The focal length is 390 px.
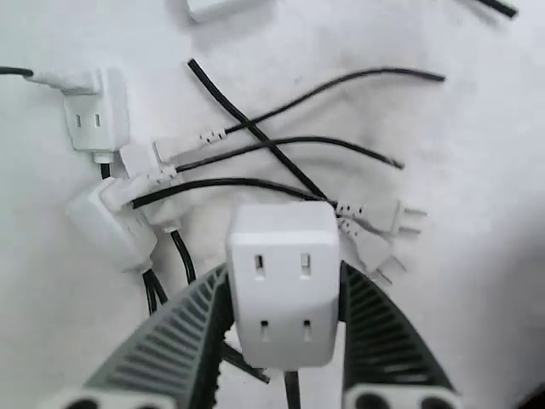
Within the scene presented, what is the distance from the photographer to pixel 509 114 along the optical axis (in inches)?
8.26

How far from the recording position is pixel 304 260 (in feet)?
0.35

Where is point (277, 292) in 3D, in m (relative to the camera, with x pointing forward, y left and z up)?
(0.111, -0.004, -0.027)

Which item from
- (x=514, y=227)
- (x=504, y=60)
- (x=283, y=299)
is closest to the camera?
(x=283, y=299)

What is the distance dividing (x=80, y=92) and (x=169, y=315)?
0.16 meters

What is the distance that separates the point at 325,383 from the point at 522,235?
0.16 metres

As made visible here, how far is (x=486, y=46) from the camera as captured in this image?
200 mm

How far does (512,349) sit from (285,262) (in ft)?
0.75

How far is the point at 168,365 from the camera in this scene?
0.09 metres

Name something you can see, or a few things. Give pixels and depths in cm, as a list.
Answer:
- white outlet [285, 243]: 10.6 cm
- counter [477, 128]: 21.3 cm

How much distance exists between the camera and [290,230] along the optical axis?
108mm

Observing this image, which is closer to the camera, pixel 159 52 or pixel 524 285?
pixel 159 52

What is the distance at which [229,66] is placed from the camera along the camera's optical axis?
0.687 ft

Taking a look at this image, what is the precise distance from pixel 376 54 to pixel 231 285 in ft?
0.50

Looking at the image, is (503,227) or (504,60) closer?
(504,60)

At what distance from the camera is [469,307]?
0.24 metres

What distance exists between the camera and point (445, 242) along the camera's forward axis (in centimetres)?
23.4

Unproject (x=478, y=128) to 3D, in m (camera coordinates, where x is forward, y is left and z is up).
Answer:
(0.213, -0.117, 0.039)
